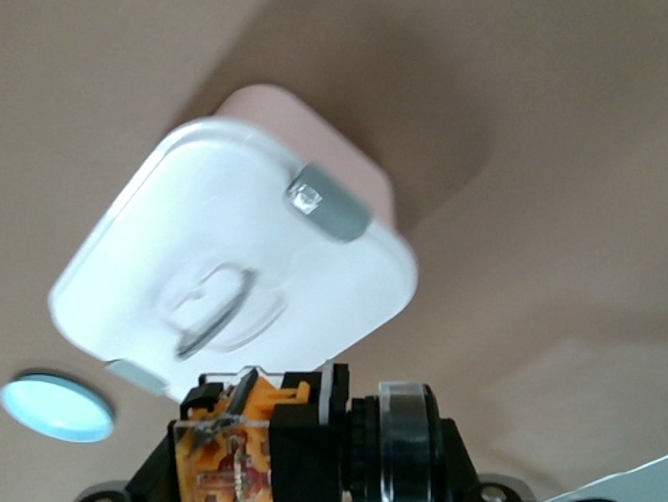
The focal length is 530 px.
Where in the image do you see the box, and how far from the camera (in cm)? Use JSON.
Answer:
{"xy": [142, 274], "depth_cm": 45.6}

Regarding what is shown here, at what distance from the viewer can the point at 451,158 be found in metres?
0.520

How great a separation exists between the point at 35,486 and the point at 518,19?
1307mm

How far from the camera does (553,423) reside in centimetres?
78.6

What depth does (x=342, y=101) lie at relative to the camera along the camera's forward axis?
19.51 inches

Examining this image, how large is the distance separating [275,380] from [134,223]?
0.315m

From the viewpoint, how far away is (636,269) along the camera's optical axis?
1.896 ft

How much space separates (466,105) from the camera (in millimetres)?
483

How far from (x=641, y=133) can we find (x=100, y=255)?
0.498 m

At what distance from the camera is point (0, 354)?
841 mm

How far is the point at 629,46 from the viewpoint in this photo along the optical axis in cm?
43.1

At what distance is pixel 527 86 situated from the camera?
0.464 metres

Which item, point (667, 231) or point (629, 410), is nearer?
point (667, 231)

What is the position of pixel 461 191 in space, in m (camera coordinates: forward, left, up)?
(0.544, -0.133, 0.061)

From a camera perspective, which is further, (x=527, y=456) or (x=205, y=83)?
(x=527, y=456)

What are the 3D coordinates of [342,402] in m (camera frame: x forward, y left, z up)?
(0.133, -0.002, -0.038)

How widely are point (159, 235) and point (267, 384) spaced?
314 mm

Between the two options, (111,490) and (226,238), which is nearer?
(111,490)

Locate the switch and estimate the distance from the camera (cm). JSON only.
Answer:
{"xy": [229, 471], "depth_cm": 12.8}
